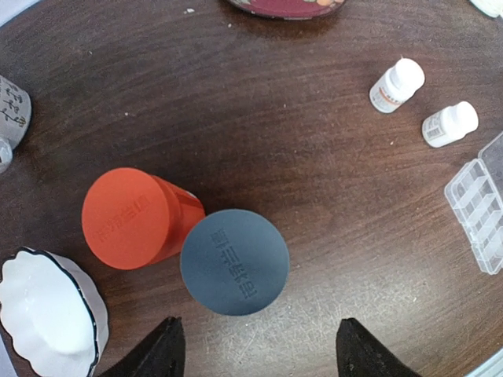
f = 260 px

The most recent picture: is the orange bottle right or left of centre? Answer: Left.
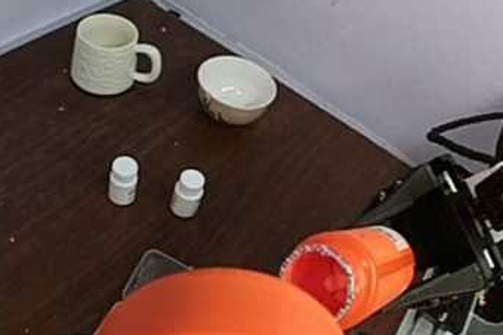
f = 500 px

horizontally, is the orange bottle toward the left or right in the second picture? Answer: Right.
